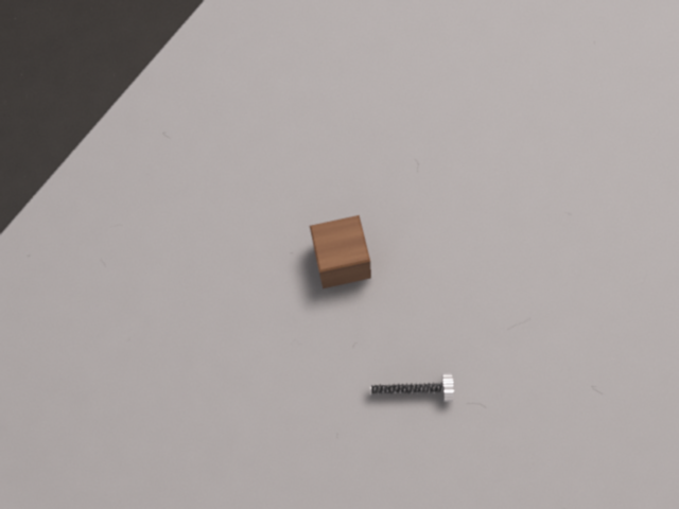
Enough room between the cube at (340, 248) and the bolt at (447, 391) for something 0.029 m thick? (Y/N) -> Y.
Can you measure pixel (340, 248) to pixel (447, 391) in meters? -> 0.092
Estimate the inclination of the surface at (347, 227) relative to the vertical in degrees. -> 90
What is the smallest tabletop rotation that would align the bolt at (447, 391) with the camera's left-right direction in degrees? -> 1
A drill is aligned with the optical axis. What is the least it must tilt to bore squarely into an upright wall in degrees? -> 68
